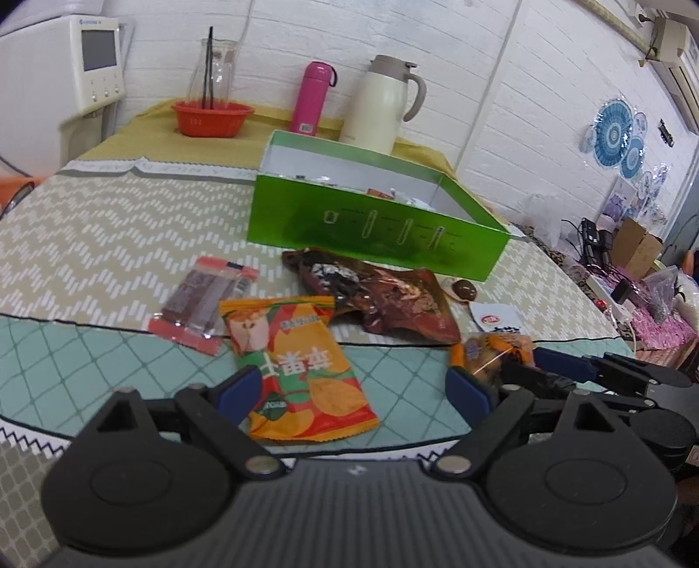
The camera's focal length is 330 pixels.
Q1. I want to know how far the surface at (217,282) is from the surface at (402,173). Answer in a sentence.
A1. Going straight from the surface at (217,282) to the surface at (402,173) covers 14.2 in.

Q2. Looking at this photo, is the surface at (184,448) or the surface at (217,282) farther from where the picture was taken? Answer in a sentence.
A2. Of the two, the surface at (184,448) and the surface at (217,282), the farther is the surface at (217,282).

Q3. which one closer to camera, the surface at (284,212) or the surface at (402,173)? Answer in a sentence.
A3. In the depth comparison of the surface at (284,212) and the surface at (402,173), the closer one is the surface at (284,212).

